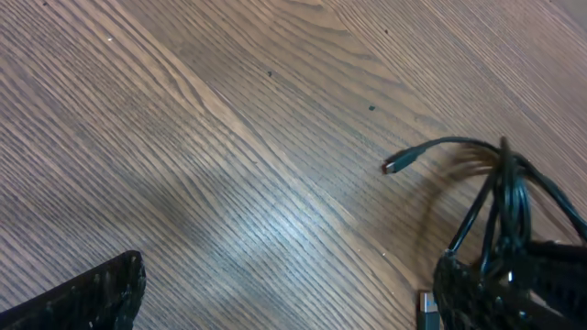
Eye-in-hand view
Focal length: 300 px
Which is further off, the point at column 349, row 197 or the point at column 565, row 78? the point at column 565, row 78
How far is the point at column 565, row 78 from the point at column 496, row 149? 14.7 cm
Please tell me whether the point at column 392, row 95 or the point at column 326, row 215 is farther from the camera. the point at column 392, row 95
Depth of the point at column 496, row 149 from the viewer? 26.1 cm
